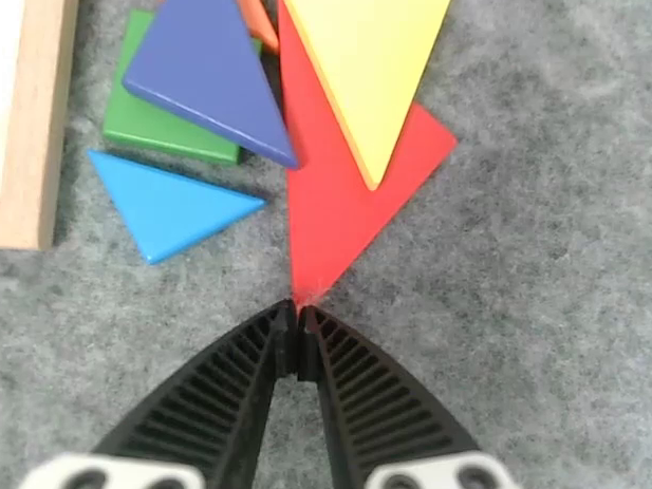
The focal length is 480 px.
- What's the range from the camera to the yellow triangle at (372, 61)? Use millimetres. Roughly is fine.
= 129
- Depth of the red triangle at (334, 221) from the viewer? Use millimetres. Roughly is fine.
= 132
- Guess how far the purple triangle at (207, 68) is from the lens. Use millimetres. Roughly is fine.
= 122
- What is the depth value of the point at (317, 125)? Use millimetres. Roughly is fine.
= 132
